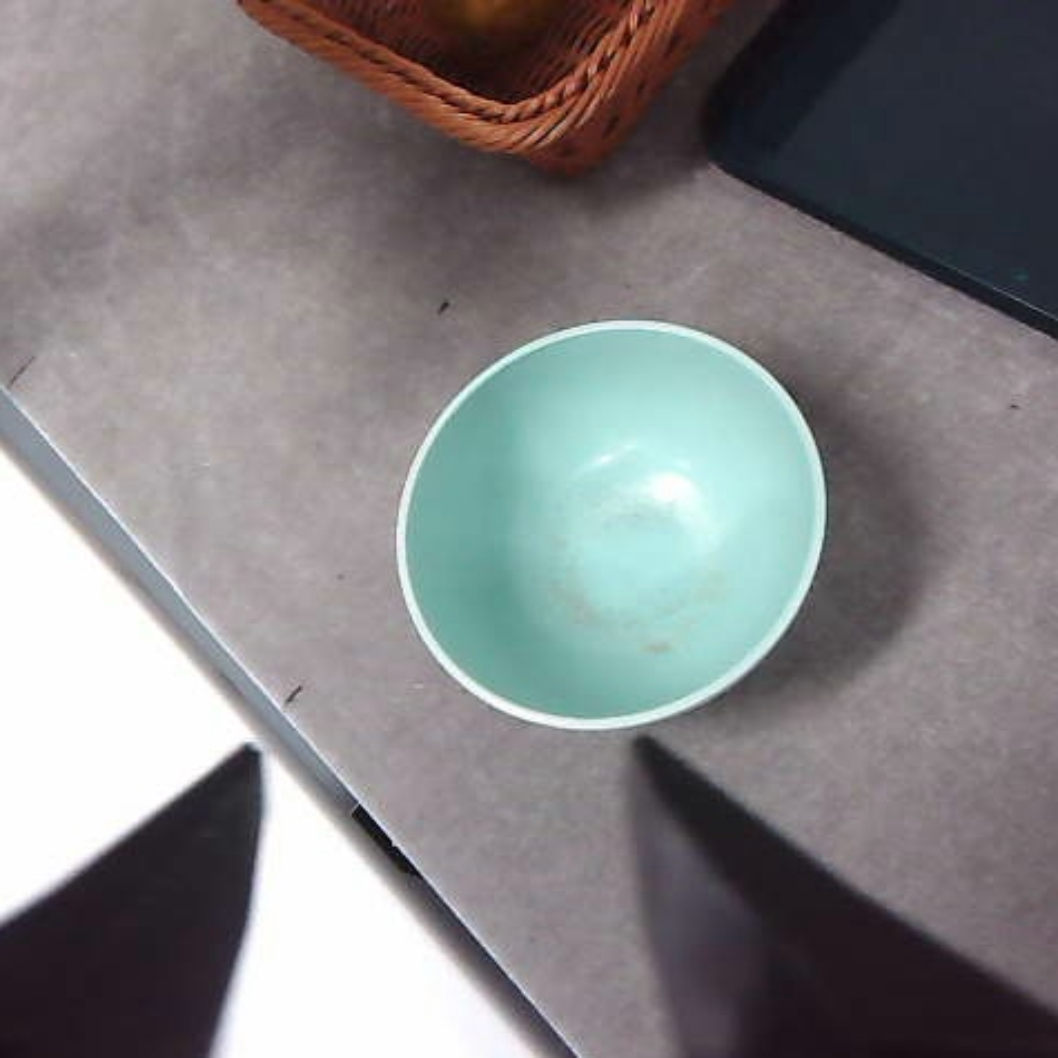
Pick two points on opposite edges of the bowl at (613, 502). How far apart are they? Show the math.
True span ≈ 12.0 cm
Opposite edges: (399, 524), (823, 524)
Span in pixels = 823 − 399 = 424 px
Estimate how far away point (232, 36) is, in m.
0.483
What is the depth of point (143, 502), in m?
0.412
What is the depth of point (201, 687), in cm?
37.4
